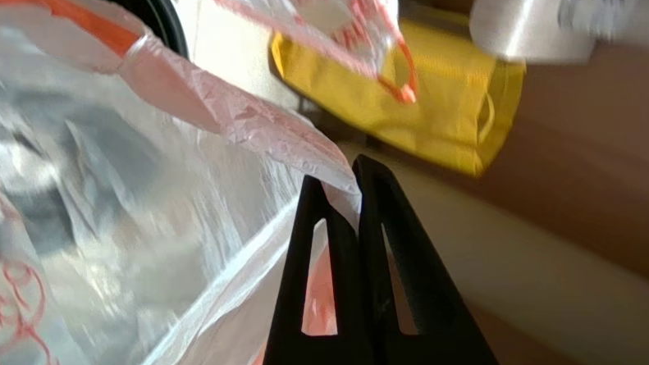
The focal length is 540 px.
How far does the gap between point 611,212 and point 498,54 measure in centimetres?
51.9

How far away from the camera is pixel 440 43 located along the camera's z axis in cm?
75.4

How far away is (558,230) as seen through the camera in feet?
3.516

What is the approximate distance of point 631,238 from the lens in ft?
3.292

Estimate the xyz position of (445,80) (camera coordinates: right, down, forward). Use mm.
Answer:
(167, -143, 766)

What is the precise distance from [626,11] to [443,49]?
248mm

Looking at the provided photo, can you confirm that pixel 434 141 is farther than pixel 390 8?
Yes

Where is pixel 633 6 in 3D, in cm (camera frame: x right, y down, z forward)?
(41.0, -23.4, 74.1)

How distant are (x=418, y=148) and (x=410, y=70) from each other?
0.556 ft

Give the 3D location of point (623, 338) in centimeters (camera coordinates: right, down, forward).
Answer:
(42.0, 22.0, 76.8)

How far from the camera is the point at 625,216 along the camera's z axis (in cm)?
100.2

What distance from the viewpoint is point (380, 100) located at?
86.3cm

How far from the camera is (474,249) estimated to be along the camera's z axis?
2.822 ft

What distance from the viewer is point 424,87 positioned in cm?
79.2

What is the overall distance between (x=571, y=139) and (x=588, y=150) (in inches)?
1.44

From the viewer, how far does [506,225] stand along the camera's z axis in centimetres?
87.4

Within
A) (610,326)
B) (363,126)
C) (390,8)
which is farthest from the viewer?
(363,126)

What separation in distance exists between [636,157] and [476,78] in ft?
1.422

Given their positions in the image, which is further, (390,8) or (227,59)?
(227,59)

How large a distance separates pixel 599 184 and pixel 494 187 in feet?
0.636

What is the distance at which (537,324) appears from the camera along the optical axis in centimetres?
82.2

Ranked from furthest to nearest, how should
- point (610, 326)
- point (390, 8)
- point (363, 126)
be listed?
point (363, 126)
point (610, 326)
point (390, 8)
